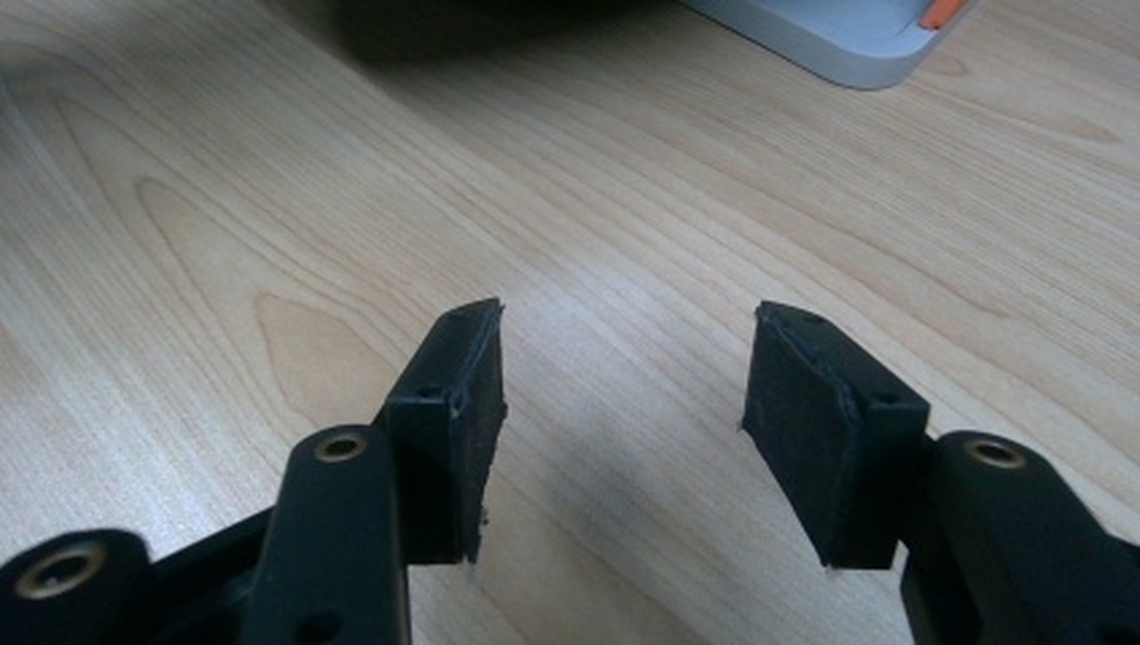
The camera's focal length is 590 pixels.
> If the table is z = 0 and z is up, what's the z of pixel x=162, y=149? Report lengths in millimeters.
It's 0 mm up.
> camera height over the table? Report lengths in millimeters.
It's 128 mm up.
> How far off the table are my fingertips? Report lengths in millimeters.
The drop is 28 mm.
